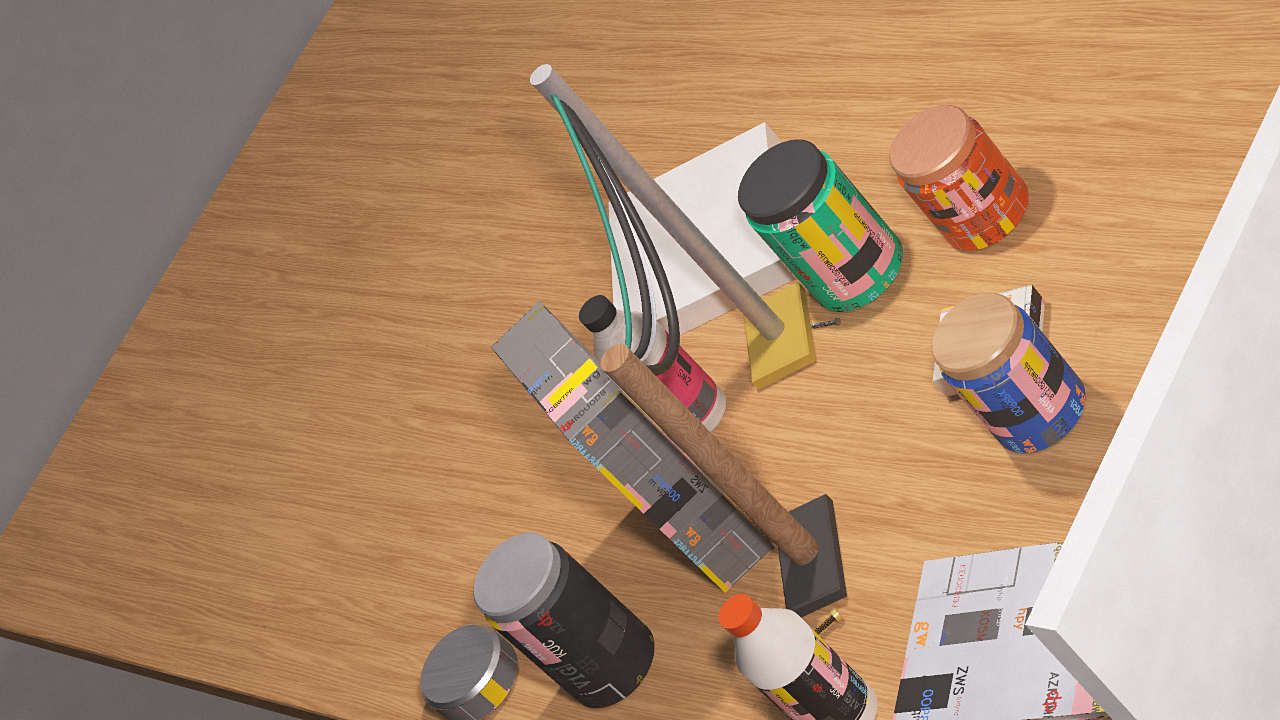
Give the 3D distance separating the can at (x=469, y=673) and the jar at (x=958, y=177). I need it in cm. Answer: 59
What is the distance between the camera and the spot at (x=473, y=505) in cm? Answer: 268
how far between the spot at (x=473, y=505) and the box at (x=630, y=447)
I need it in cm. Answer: 40
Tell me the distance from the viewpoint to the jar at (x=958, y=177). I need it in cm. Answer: 243
